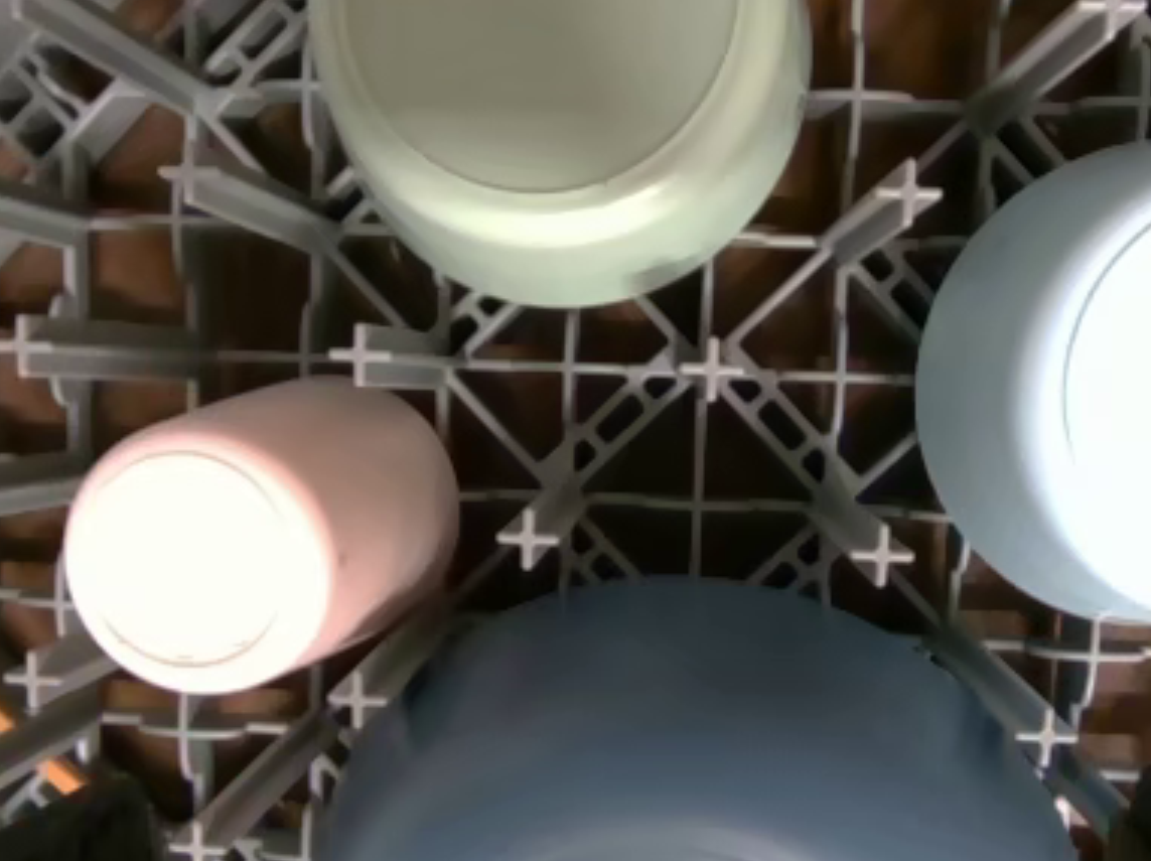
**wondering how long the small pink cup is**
9.7 cm

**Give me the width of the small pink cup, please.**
5.8 cm

